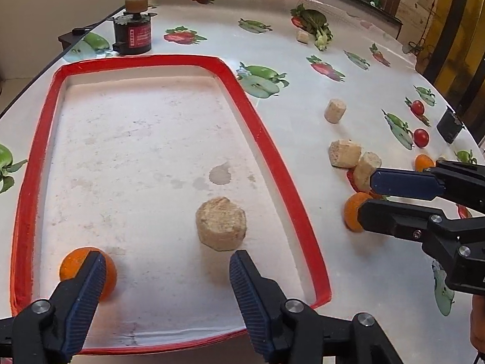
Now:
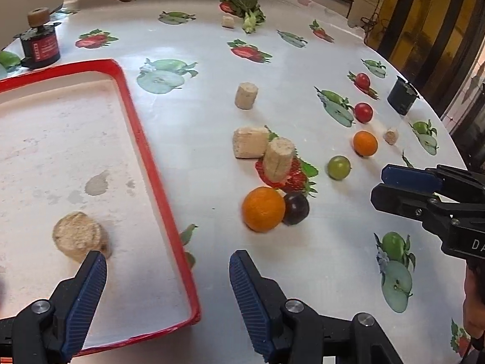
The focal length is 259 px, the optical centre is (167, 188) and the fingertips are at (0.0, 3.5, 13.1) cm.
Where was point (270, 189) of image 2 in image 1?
[366, 195]
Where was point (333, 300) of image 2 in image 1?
[402, 297]
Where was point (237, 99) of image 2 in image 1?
[327, 113]
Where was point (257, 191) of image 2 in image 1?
[358, 196]
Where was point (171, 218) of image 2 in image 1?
[304, 212]
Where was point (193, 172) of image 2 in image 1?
[300, 174]
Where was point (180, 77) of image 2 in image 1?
[275, 85]
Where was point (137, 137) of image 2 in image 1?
[256, 134]
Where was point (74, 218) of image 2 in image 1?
[219, 203]
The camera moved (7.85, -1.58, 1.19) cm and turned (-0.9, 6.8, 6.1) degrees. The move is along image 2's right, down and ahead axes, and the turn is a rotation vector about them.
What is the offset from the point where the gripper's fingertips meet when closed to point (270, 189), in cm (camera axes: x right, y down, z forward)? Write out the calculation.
Same point in image 1: (366, 195)
Lens distortion: too large to triangulate
Estimated depth: about 19.3 cm
Right of the camera: about 8.1 cm
Down from the camera: about 0.1 cm
From the fingertips = (right, down, depth) - fingertips = (8.1, 0.1, 19.3) - (0.0, 3.5, 13.1) = (8.1, -3.4, 6.2) cm
Would the fingertips close on that exact spot? no
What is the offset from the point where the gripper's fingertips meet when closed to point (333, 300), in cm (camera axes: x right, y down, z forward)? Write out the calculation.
Same point in image 1: (402, 297)
Lens distortion: too large to triangulate
Estimated depth: about 16.8 cm
Right of the camera: about 13.8 cm
Down from the camera: about 9.3 cm
From the fingertips = (right, down, depth) - fingertips = (13.8, 9.3, 16.8) - (0.0, 3.5, 13.1) = (13.8, 5.8, 3.7) cm
Would the fingertips close on that exact spot? no
